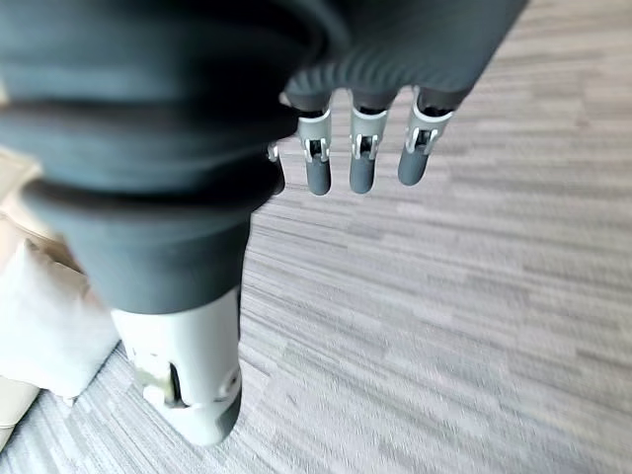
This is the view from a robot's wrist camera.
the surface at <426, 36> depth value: 58 mm.
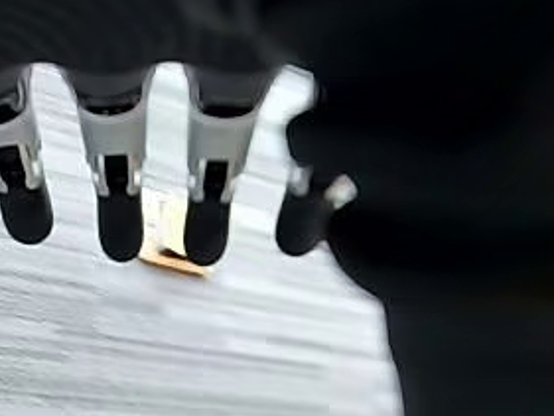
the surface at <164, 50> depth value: 92 mm.
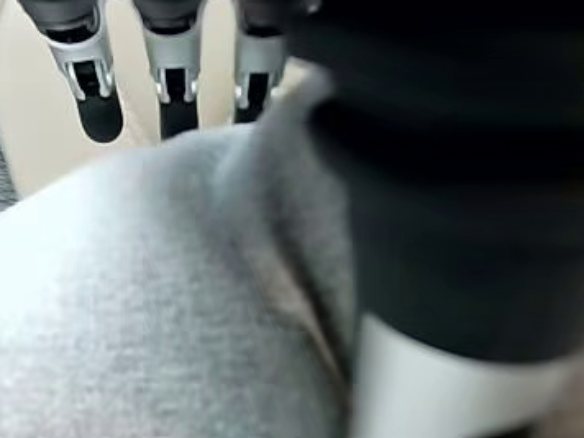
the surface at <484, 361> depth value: 70 mm.
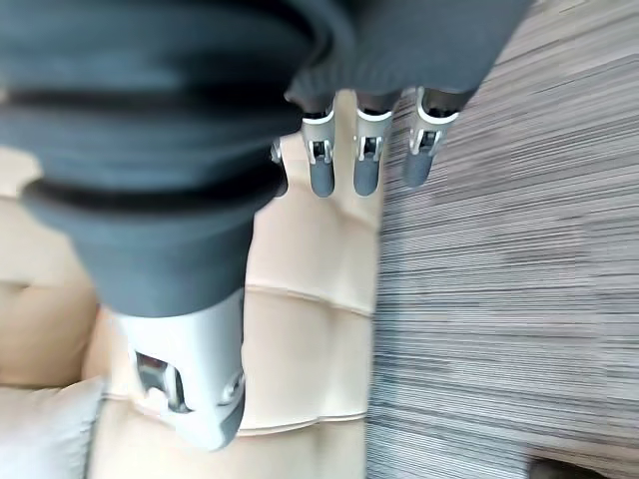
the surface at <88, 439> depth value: 539 mm.
